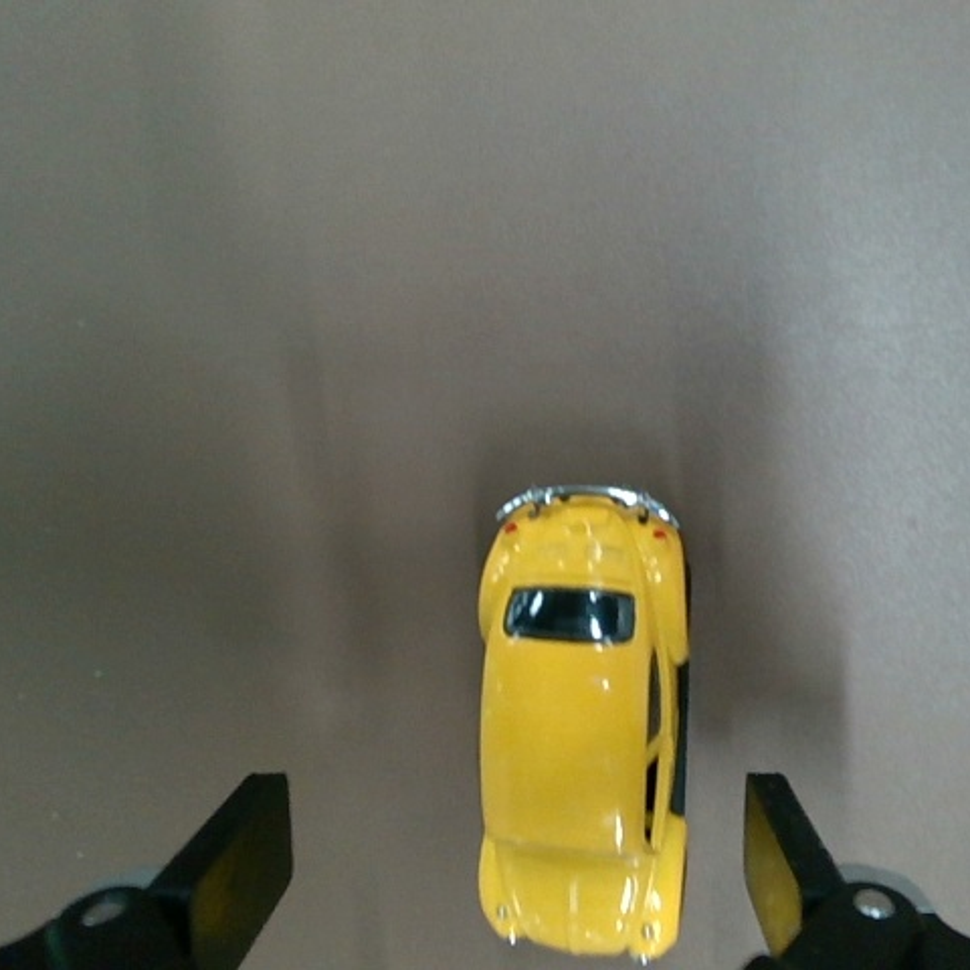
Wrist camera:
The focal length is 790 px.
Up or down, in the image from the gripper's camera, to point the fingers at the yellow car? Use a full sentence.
The gripper, to aim squarely at the yellow car, must move in the image up.
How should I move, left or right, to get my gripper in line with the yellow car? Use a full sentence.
To bring the tool in line with the yellow car, nudge it right.
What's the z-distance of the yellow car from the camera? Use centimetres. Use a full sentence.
In this image, the depth of the yellow car is roughly 15.4 cm.
